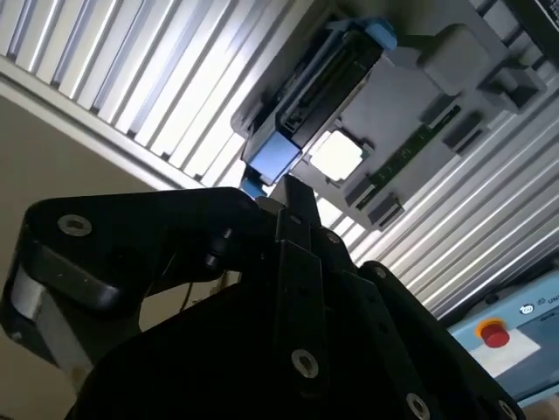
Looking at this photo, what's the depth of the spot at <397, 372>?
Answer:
about 7.0cm
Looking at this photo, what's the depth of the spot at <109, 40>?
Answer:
about 31.2cm
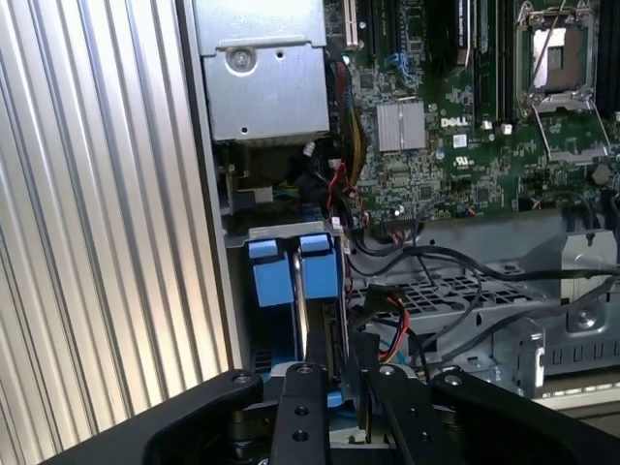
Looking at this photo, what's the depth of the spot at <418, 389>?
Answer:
about 10.0cm
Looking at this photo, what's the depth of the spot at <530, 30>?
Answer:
about 35.2cm
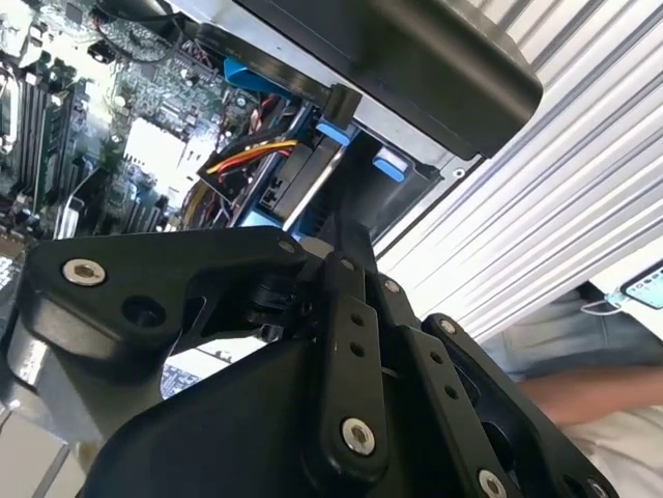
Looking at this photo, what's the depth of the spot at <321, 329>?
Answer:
about 8.8cm
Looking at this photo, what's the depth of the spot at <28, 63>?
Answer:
about 33.1cm
